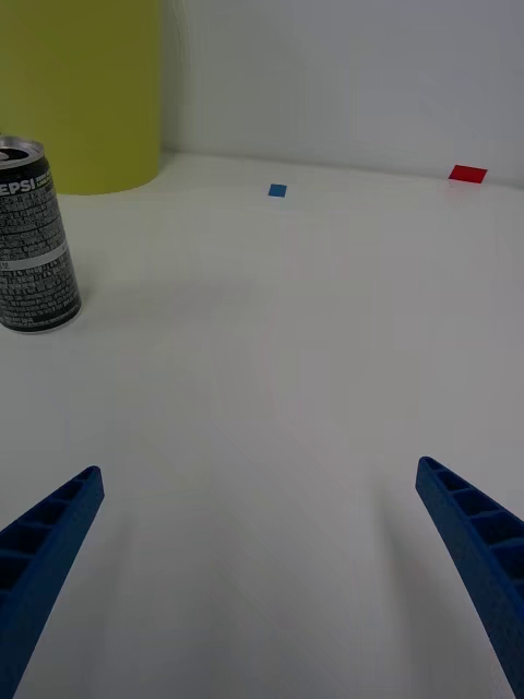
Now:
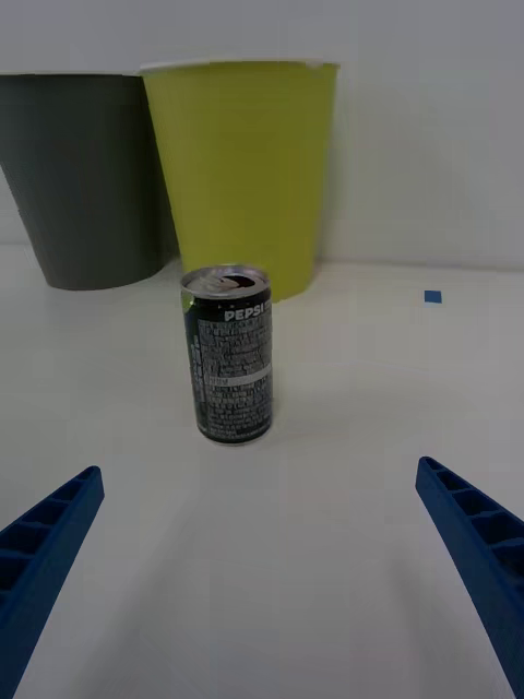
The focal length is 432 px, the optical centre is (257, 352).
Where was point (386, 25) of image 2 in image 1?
out of view
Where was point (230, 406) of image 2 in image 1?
[19, 292]
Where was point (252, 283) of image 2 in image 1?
[25, 156]
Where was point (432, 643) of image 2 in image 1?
[179, 484]
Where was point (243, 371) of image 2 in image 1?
[25, 254]
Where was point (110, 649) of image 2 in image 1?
out of view
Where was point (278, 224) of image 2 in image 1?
[107, 101]
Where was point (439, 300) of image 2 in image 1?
[283, 194]
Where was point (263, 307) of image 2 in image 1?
[34, 183]
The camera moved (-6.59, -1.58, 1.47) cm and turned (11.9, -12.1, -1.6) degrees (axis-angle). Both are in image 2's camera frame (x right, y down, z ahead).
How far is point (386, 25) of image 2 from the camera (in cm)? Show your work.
In image 1: out of view, so can't triangulate
Depth by eye ≈ 46.5 cm
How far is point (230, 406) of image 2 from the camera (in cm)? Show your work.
In image 1: (19, 292)
Lens distortion: small
Corrected for the turn = (19, 292) rotated by (-11.9, 12.1, 1.6) degrees = (129, 379)
Disparity in x = 129 - 230 = -101 px
Pixels from centre = 129 - 257 = -128 px
Depth = (focal length * move right - pixels from centre * move ahead) / disparity = (432 * (-6.59) - (-128) * 1.47) / (-101) = (-2846.88 - (-188.16)) / (-101) = -2658.72 / (-101) = 26.3 cm
